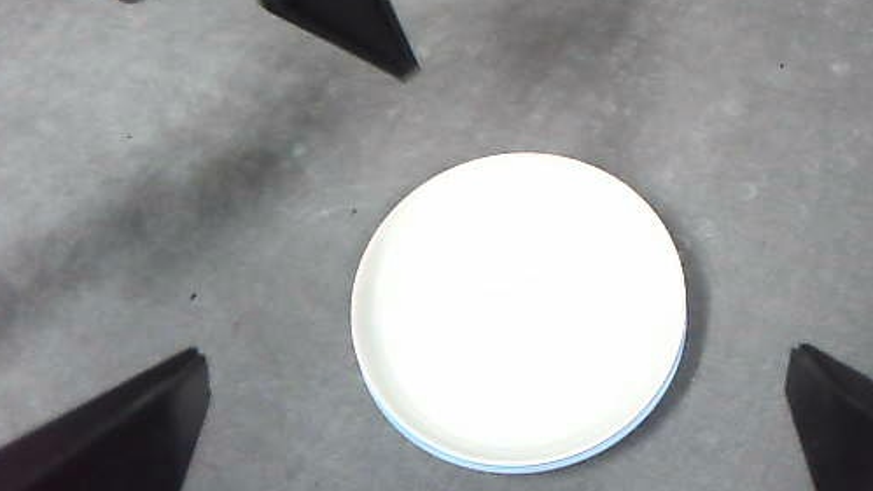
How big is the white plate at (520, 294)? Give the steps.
True size ≈ 20.3 cm
Edges: (352, 312), (684, 312)
Size in the image = 684 − 352 = 332 px
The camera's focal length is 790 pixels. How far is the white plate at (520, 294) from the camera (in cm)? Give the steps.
Depth = focal length × true size / size in the image = 790 × 20.3 / 332 = 48.3 cm
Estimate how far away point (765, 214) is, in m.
0.529
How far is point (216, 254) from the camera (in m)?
0.557
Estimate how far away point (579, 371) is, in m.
0.470
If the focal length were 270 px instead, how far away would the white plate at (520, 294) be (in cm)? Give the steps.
Depth = focal length × true size / size in the image = 270 × 20.3 / 332 = 16.5 cm
